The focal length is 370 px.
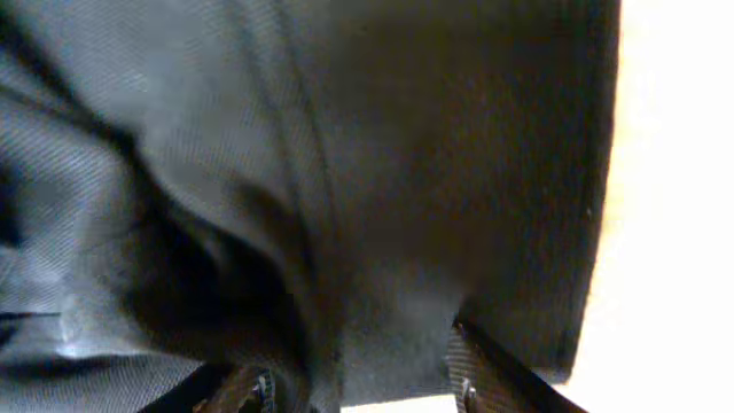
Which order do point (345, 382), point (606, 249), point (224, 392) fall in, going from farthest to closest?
1. point (345, 382)
2. point (606, 249)
3. point (224, 392)

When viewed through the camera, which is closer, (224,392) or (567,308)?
(224,392)

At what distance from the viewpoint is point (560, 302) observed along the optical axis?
0.319 ft

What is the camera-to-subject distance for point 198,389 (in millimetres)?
60

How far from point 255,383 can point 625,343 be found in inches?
3.70

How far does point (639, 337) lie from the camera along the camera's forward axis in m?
0.096

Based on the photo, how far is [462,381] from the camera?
8.7 centimetres

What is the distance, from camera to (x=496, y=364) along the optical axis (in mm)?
68

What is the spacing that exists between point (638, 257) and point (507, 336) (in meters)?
0.038

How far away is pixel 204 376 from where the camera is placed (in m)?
0.063

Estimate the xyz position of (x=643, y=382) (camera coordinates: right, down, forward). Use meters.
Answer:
(0.075, 0.048, 0.099)

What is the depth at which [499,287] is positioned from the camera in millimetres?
99

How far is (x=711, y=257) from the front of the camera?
8.1 centimetres

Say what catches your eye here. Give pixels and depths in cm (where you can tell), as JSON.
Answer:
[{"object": "shirt", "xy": [344, 137]}, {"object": "bright table", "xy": [677, 172], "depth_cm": 7.8}]

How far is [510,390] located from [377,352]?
0.052 m

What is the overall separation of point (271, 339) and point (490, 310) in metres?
0.058

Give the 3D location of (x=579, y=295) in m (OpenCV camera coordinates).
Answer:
(0.056, 0.023, 0.095)

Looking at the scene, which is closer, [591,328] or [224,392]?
[224,392]
